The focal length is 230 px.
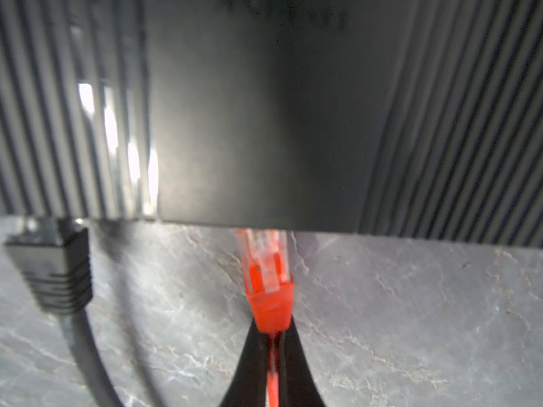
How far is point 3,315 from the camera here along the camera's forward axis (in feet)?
0.282

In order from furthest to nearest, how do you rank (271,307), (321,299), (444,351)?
1. (444,351)
2. (321,299)
3. (271,307)

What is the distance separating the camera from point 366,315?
10.1 cm

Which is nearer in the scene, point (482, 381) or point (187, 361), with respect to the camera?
point (187, 361)

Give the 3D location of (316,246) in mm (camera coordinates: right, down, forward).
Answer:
(16, 14, 84)

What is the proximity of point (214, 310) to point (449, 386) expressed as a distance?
0.452 feet

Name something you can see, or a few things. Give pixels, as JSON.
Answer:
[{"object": "switch", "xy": [258, 123]}, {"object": "black plug", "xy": [50, 268]}]

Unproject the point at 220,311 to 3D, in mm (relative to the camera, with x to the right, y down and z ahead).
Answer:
(-20, 41, 93)

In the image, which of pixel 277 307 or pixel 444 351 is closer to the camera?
pixel 277 307

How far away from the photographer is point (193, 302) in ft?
0.297

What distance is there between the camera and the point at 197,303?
3.56 inches

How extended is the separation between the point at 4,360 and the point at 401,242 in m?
0.165

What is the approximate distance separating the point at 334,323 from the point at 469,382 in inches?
3.78

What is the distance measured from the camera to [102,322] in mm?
91

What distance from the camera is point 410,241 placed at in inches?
3.39

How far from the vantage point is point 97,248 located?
0.253 ft

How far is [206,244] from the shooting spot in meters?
0.080

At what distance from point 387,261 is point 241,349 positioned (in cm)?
7.2
